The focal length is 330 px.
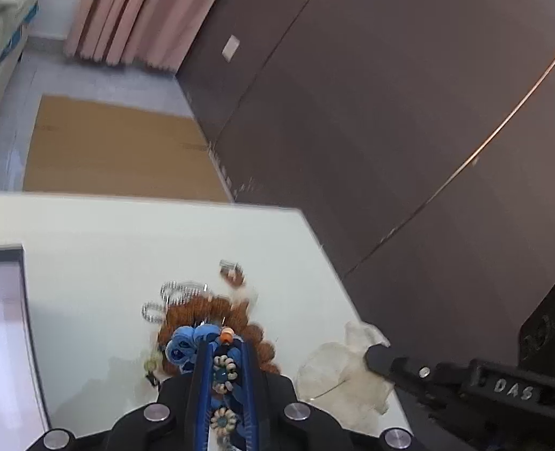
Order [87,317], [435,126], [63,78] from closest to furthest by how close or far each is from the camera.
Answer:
[87,317] < [435,126] < [63,78]

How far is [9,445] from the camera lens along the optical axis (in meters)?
0.106

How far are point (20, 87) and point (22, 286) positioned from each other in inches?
52.90

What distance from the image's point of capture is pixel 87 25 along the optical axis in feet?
3.728

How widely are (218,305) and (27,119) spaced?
1117 millimetres

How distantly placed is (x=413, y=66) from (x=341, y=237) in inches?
18.62

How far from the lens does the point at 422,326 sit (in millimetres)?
640

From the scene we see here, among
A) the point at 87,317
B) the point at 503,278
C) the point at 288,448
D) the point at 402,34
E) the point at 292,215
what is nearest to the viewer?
the point at 288,448

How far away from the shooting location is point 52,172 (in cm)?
79.6

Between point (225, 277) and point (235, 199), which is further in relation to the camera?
point (235, 199)

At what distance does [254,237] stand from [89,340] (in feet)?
0.681

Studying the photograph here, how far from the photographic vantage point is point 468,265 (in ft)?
1.910

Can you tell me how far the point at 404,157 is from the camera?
0.709 metres

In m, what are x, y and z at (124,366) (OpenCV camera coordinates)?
(-0.101, 0.093, 0.189)

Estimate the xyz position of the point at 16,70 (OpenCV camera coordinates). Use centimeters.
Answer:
(-110.1, -74.7, 100.1)

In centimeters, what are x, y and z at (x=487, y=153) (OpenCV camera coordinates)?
(43.0, -15.7, 56.1)

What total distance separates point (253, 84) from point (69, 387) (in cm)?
115.9

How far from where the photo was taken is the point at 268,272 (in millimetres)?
333

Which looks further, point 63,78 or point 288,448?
point 63,78

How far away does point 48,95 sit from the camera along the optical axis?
39.65 inches

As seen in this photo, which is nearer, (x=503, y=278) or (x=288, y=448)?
(x=288, y=448)

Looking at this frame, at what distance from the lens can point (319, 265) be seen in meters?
0.387

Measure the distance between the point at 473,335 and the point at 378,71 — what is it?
0.651 m
